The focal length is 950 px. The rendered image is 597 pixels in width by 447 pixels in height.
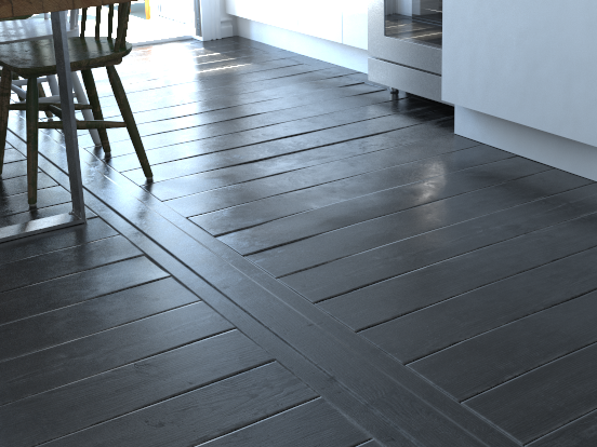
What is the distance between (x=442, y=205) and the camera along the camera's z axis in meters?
2.88

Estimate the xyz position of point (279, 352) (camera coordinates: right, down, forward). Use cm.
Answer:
(-4, 28, 211)

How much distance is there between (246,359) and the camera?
2088mm

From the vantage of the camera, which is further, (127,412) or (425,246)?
(425,246)

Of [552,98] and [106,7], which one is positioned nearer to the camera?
[552,98]

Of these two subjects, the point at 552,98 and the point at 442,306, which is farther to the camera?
the point at 552,98

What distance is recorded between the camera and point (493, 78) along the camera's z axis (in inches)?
127

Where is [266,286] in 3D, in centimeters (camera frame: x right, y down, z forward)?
(-8, 16, 241)

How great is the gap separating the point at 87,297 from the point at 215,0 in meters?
3.33

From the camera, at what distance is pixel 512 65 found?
10.3ft

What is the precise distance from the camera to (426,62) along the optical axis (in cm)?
379

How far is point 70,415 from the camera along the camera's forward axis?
1917 mm

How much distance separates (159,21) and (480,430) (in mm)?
4346

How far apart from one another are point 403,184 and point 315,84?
1408 millimetres

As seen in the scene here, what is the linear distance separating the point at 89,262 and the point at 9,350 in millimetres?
465

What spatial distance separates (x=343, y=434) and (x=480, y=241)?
38.2 inches

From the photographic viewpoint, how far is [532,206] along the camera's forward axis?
2.85m

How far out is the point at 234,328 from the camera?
2.22 metres

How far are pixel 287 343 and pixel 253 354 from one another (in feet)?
0.27

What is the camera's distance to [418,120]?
3.76m

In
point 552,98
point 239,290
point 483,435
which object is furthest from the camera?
point 552,98

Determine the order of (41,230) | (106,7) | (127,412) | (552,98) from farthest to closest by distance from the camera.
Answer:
(106,7), (552,98), (41,230), (127,412)

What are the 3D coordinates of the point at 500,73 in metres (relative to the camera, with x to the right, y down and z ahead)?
(0.69, -0.51, 3.19)
